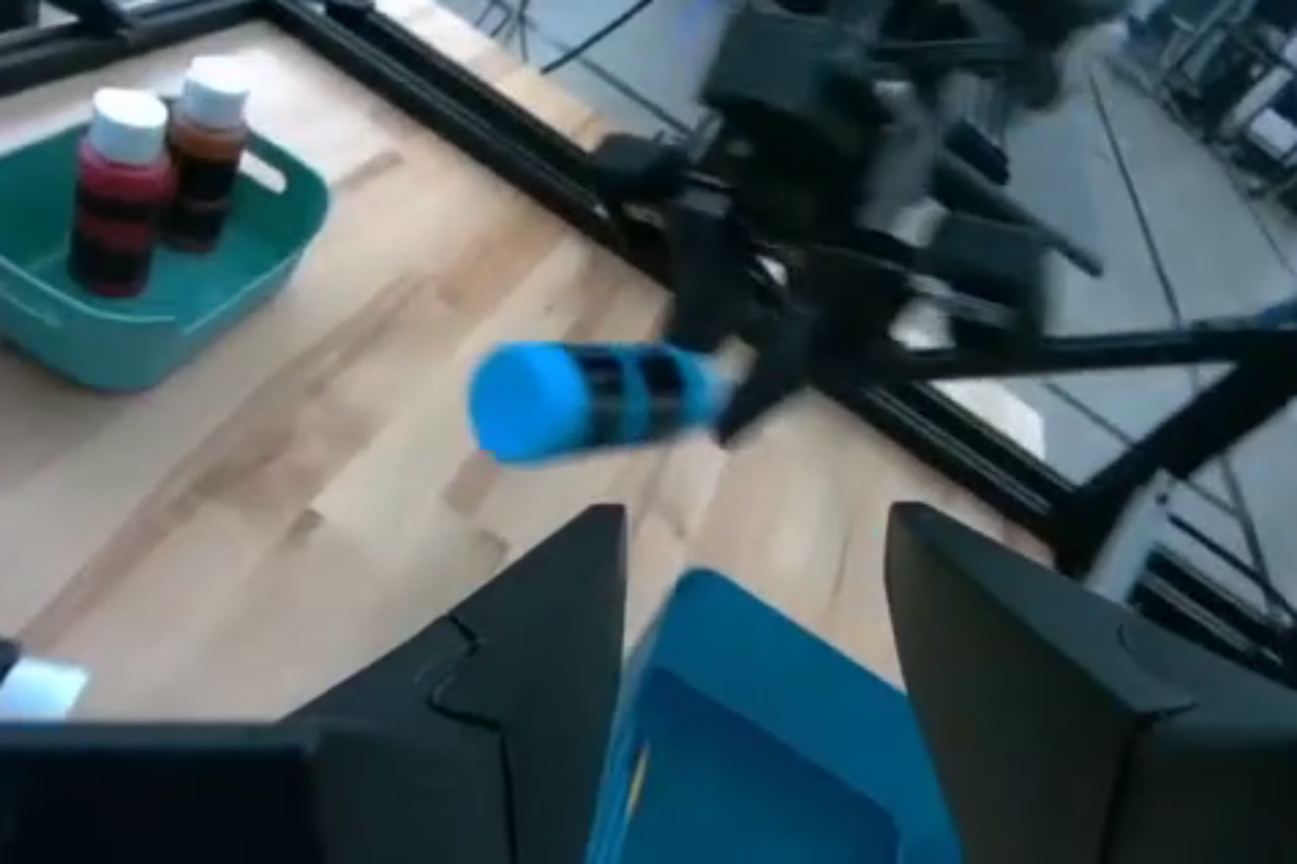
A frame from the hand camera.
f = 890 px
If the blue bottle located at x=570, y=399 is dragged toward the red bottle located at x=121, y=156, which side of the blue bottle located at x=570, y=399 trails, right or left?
right

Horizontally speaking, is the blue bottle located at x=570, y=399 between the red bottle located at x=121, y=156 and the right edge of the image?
yes

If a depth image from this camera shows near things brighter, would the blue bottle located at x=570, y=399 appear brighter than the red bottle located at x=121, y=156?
yes

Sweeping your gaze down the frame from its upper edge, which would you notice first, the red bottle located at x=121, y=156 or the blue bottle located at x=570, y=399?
the red bottle

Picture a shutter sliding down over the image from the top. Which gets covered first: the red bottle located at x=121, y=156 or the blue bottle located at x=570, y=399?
the red bottle

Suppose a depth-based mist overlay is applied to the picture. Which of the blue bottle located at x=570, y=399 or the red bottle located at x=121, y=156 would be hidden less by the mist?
the blue bottle

